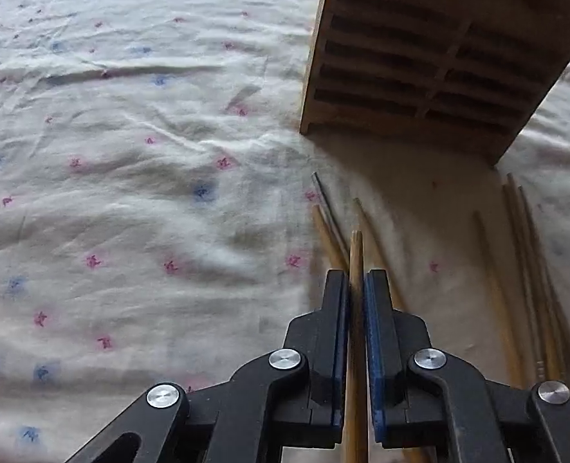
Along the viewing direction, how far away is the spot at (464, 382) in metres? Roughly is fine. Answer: approx. 0.07 m
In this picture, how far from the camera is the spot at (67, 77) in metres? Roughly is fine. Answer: approx. 0.24 m
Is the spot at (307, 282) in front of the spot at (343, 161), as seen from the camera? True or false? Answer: true
